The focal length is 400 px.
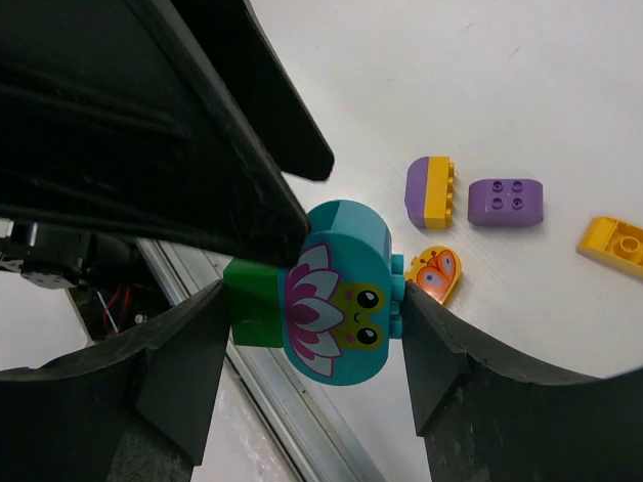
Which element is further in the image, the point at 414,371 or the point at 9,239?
the point at 9,239

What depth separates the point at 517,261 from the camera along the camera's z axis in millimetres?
356

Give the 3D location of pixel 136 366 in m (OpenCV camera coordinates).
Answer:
(-0.036, 0.024, 0.078)

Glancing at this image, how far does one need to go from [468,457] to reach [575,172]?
37.2 centimetres

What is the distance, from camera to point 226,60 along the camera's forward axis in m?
0.150

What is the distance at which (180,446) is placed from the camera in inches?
3.90

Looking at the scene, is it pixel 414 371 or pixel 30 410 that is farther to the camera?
pixel 414 371

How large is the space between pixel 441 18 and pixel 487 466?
50.9cm

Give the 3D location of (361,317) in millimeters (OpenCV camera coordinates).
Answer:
(13, 25, 132)

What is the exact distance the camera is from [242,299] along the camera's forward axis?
140 millimetres

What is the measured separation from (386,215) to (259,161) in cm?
33.5

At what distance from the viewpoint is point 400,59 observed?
1.520ft

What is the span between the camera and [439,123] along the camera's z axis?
0.423 meters

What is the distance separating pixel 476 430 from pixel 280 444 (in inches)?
14.05

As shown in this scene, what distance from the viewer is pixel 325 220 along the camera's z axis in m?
0.131

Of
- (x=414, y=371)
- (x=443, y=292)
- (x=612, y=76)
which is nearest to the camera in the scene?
(x=414, y=371)

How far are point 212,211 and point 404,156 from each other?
1.193 feet

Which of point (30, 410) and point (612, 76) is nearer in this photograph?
point (30, 410)

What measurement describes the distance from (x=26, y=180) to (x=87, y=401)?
4.8 cm

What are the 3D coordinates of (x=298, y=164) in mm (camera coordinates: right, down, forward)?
(-9, -31, 163)

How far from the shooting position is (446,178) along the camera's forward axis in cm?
36.9

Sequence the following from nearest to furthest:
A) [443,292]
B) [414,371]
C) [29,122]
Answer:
[29,122] < [414,371] < [443,292]

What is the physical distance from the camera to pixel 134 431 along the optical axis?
0.077 metres
